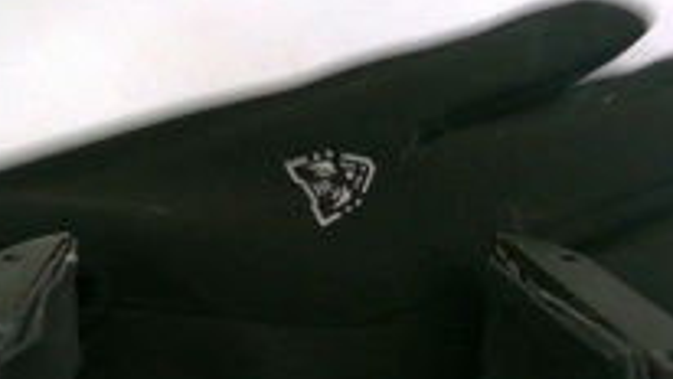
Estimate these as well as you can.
Query: Work out how far pixel (318, 223) is from pixel (566, 115).
(A) 12.6 cm
(B) 59.7 cm
(C) 27.4 cm
(D) 5.8 cm
Result: (D)
Query: Between pixel (579, 89) and pixel (374, 34), what's the distance?
(A) 4.5 cm
(B) 2.2 cm
Result: (A)
Query: Compute the depth difference, pixel (279, 106) minus pixel (508, 292).
(A) 2.0 cm
(B) 4.3 cm
Result: (B)
Query: From the camera, how far is pixel (566, 115)?
(A) 8.7 cm
(B) 14.8 cm
Result: (B)
Query: Need the closer of pixel (318, 223) and pixel (374, 34) to the camera.
(A) pixel (374, 34)
(B) pixel (318, 223)
Result: (B)
